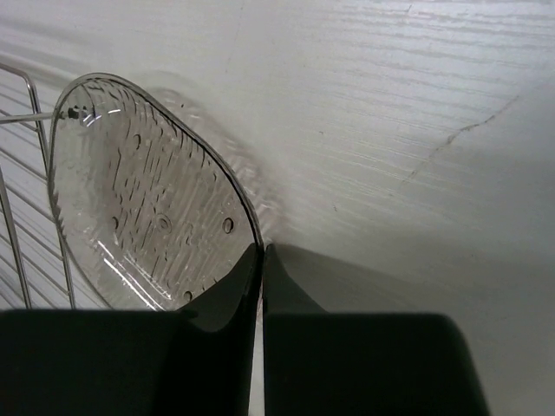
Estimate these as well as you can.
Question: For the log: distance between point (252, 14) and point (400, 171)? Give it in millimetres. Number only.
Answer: 77

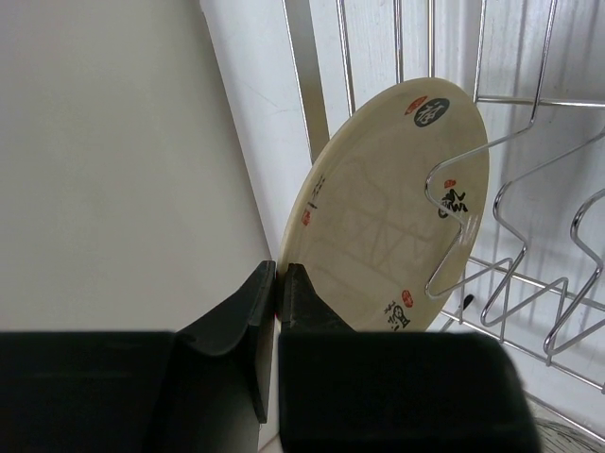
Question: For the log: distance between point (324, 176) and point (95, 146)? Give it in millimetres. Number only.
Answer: 335

